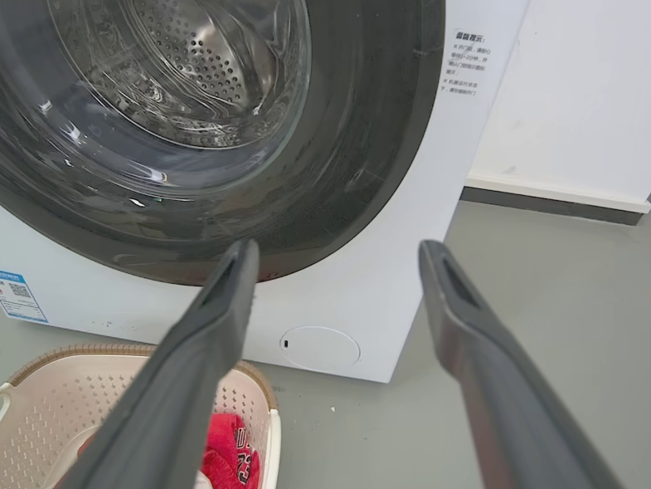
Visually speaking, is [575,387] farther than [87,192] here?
Yes

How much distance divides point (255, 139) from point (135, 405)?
367mm

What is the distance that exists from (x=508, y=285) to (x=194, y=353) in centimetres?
86.6

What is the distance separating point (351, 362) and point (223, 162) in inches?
13.51

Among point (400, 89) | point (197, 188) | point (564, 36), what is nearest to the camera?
point (400, 89)

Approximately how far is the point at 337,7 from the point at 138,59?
9.45 inches

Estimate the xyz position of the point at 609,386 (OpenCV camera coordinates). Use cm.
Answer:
(47.0, 23.5, 67.4)

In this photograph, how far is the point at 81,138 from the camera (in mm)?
428

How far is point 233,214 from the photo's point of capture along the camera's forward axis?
0.424 meters

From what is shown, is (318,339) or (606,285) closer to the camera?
(318,339)

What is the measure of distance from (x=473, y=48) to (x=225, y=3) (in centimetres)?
22.3

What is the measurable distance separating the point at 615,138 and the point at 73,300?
1141mm

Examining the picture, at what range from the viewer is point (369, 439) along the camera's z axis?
1.924 feet

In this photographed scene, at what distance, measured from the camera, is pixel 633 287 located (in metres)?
0.864

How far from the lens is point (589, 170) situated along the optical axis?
993mm

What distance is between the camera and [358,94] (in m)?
0.315

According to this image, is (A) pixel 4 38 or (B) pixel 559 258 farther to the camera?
(B) pixel 559 258

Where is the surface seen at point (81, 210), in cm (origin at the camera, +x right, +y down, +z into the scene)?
(-26.6, -3.8, 44.7)

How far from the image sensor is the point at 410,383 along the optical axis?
0.656 meters

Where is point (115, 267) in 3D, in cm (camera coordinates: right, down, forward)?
(-24.3, 2.6, 47.7)

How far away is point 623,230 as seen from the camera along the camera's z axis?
102.7 cm

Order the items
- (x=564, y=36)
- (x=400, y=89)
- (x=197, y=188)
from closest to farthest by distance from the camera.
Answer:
(x=400, y=89)
(x=197, y=188)
(x=564, y=36)

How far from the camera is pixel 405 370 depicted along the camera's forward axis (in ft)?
2.215
